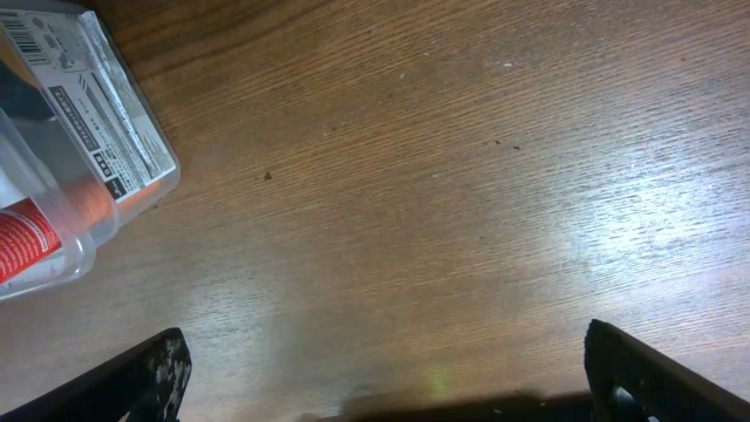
Left/right offset of the container at (89,165) with respect to the end effector? Give it in cm. Answer: From here, 13.4 centimeters left.
How much more must the gripper move forward for its fingers to be level with the container at (89,165)? Give it in cm. Answer: 9.9 centimeters forward.
Which way, up or down in its own camera frame, should the end effector shift to point directly at the container at (89,165)? Answer: Go up.
